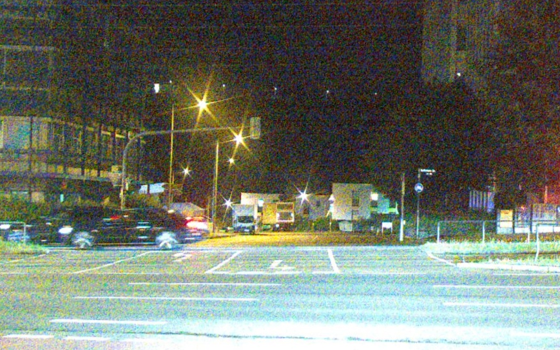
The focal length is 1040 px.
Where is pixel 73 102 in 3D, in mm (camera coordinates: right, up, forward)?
(-12427, 4141, 65029)

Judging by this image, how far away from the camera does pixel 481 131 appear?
193ft

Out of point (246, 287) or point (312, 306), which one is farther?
point (246, 287)

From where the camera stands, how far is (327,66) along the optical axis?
3124 centimetres

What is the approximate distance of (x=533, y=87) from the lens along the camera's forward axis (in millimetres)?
62335

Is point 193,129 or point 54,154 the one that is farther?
point 54,154

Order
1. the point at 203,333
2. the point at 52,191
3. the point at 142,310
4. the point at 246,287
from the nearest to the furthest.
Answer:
the point at 203,333, the point at 142,310, the point at 246,287, the point at 52,191

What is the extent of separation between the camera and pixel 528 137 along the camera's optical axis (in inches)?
1984

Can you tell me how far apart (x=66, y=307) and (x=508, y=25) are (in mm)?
41045

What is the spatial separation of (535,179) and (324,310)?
120 ft

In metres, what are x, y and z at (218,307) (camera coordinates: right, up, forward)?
(-0.92, -1.92, 15.98)

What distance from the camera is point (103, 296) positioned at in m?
17.9

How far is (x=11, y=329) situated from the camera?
43.5 ft

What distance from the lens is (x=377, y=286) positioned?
19.9m

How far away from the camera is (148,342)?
11789mm

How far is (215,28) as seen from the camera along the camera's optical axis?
104 feet

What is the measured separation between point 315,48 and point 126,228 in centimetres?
1276

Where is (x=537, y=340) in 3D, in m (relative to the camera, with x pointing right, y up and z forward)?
(3.13, -1.92, 12.40)

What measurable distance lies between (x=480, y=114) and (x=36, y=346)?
46750mm

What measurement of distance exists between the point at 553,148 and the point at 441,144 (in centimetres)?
620

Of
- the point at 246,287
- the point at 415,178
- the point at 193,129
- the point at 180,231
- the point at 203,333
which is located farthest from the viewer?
the point at 415,178

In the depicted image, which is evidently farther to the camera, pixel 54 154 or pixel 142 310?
pixel 54 154

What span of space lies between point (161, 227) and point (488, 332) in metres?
25.1
